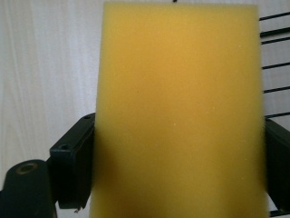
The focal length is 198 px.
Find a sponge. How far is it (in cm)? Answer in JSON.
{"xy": [179, 113], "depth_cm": 6.7}
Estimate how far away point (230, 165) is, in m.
0.066
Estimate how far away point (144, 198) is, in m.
0.066
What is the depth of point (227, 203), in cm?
6.5
